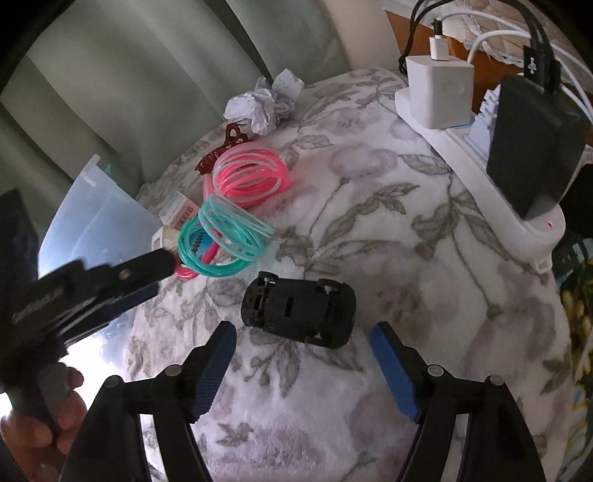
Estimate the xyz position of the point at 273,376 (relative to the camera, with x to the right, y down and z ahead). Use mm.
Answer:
(-15, 85, 128)

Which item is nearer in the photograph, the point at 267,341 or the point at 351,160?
the point at 267,341

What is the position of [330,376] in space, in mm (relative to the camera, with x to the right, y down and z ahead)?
(19, 76, 113)

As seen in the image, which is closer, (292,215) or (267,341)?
(267,341)

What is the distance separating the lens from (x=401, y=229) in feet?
0.45

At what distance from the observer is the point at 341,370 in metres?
0.11

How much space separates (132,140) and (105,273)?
0.45m

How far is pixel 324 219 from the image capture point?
0.17 metres

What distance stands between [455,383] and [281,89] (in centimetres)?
33.4

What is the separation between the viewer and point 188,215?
0.26 m

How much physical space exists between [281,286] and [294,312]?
0.76 inches

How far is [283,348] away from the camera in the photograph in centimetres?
13.5

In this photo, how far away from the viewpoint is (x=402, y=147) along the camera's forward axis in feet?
0.57

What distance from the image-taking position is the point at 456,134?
0.400 feet

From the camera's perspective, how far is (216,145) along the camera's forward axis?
37.7 centimetres

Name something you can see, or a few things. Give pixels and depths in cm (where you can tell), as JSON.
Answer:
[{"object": "black adapter", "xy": [531, 147]}, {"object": "white strip", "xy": [482, 166], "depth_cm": 10.2}, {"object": "white plug", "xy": [439, 89], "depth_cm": 10.2}, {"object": "white plush blanket", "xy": [392, 230], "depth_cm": 14.1}]

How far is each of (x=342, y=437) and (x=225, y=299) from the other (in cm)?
13.5
